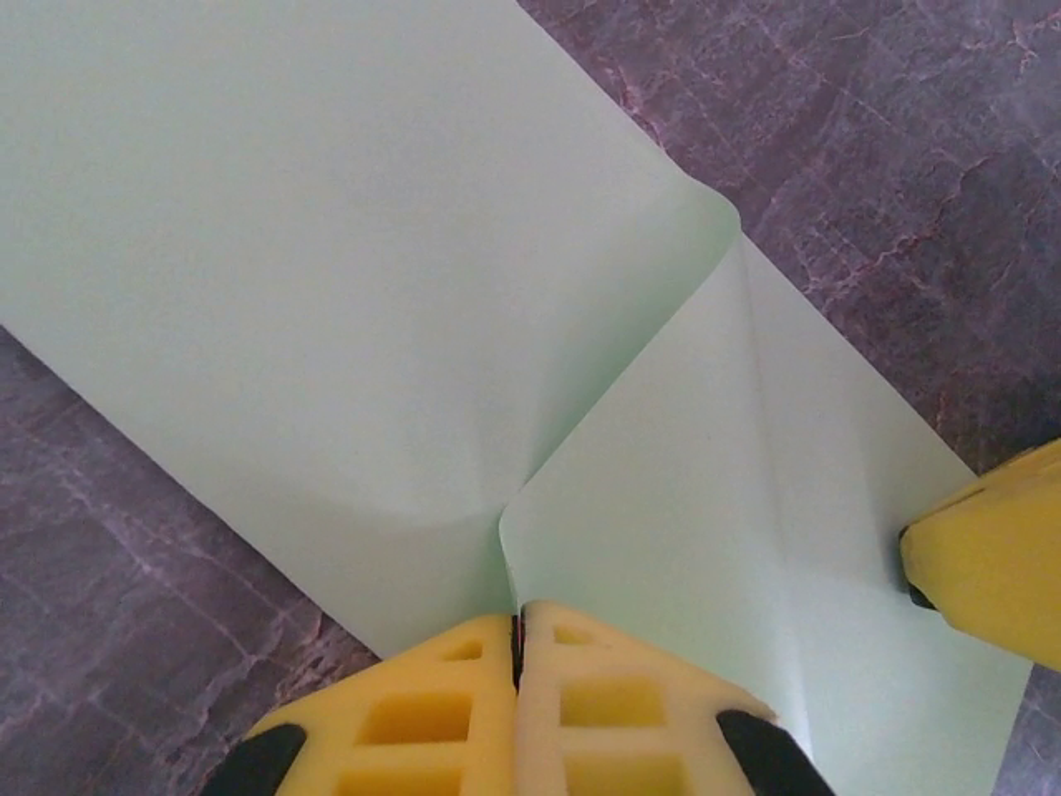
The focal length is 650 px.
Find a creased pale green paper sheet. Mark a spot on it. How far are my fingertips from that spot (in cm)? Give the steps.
Where the fingertips would meet: pixel (530, 641), depth ≈ 9.4 cm
Creased pale green paper sheet: pixel (343, 249), depth ≈ 9.9 cm
Ahead = object depth − fingertip depth = 9.9 − 9.4 = 0.5 cm
Right of the fingertips ≈ -2.8 cm
Down from the fingertips ≈ -5.7 cm
Distance = √(ahead² + right² + down²) = √(0.5² + (-2.8)² + (-5.7)²) = 6.4 cm
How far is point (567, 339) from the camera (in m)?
0.11
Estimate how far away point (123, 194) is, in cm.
9.1
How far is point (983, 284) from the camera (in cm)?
13.7
